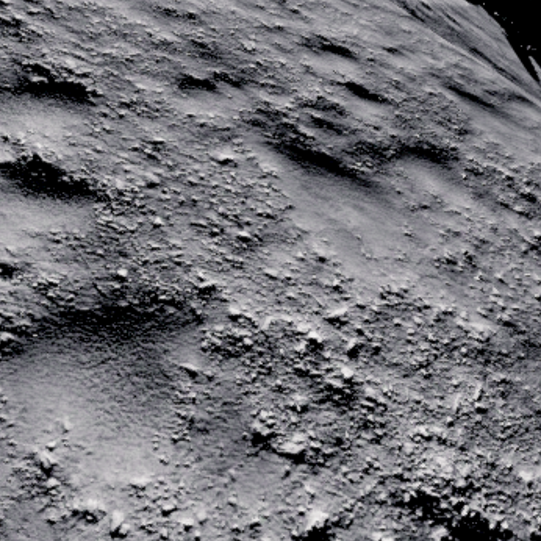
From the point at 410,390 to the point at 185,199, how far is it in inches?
79.7

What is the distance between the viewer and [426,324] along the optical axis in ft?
12.6

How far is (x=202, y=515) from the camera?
2490 mm

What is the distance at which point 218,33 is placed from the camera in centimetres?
550

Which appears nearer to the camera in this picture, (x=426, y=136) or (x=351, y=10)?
(x=426, y=136)

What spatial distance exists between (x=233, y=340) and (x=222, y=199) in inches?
47.3

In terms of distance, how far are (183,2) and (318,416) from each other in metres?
5.05

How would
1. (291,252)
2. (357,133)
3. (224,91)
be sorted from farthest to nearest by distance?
(357,133), (224,91), (291,252)

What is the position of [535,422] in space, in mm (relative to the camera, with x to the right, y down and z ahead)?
(1839, 1021, 3657)

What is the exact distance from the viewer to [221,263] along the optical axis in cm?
343

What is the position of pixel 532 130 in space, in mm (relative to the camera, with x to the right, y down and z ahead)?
(4036, -2178, 7428)

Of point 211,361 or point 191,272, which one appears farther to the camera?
point 191,272

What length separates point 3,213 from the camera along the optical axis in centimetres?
300

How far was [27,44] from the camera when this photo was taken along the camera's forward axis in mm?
4051

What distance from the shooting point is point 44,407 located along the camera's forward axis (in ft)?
8.15

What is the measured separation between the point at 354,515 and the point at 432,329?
5.07 feet

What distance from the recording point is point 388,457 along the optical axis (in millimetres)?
3046

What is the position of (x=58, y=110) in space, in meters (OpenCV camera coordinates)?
(-1.63, -1.25, 3.71)

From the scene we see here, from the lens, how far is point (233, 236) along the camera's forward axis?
362 cm

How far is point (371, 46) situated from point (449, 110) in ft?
5.16

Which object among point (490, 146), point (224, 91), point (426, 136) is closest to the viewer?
point (224, 91)

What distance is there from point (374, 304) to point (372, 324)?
7.5 inches

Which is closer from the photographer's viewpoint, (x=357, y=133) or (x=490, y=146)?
(x=357, y=133)
